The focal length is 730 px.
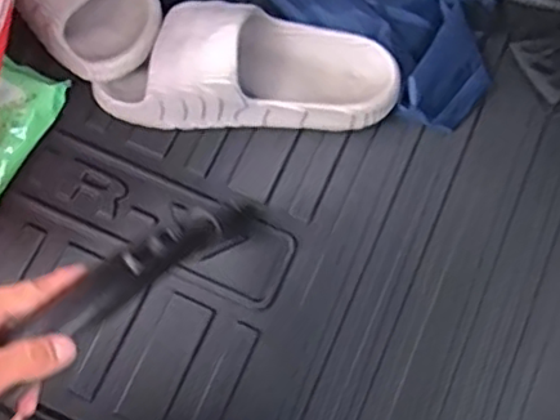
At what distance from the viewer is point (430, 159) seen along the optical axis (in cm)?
75.7

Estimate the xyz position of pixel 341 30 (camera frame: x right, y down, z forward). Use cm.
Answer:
(5.9, -17.6, 74.9)

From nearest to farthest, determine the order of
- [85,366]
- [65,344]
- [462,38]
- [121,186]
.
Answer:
[65,344]
[85,366]
[121,186]
[462,38]

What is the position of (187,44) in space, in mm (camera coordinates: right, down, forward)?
(-85, -150, 676)

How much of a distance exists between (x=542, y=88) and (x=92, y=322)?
539 mm

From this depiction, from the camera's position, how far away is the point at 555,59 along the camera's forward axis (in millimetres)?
786

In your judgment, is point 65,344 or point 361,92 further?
point 361,92

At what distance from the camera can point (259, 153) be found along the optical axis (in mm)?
739

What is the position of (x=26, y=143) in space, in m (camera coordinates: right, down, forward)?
(-0.242, -0.064, 0.683)

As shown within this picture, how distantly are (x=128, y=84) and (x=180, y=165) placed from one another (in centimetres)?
9.3

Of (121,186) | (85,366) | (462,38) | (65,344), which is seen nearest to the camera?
(65,344)

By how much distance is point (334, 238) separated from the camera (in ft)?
2.348

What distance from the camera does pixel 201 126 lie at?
0.728 meters

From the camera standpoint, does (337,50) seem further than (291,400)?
Yes

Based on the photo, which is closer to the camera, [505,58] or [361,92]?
[361,92]

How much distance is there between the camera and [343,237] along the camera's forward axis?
28.21 inches

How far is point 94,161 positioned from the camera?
2.332 ft

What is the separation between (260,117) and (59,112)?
19.6cm

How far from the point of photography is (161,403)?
2.087 ft

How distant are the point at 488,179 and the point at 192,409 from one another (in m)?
0.371

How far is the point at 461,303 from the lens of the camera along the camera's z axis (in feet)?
2.328

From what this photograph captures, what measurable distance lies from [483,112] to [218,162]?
0.279 metres

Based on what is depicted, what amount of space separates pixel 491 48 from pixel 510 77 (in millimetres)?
42
